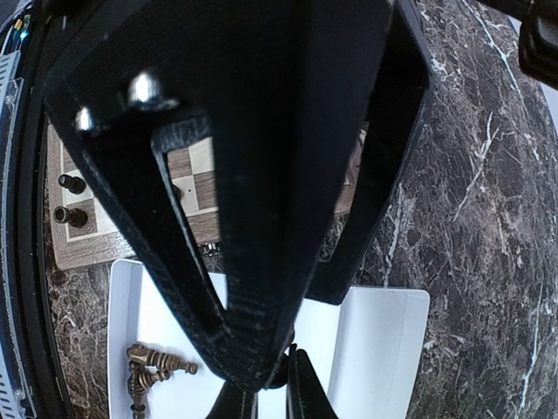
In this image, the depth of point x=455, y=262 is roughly 27.0 centimeters.
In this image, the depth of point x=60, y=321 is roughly 23.1 centimeters.
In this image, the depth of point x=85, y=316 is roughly 23.5 centimeters.
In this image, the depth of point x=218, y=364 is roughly 6.6 centimeters.
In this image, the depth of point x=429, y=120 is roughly 29.0 centimeters.
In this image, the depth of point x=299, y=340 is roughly 24.6 centimeters.
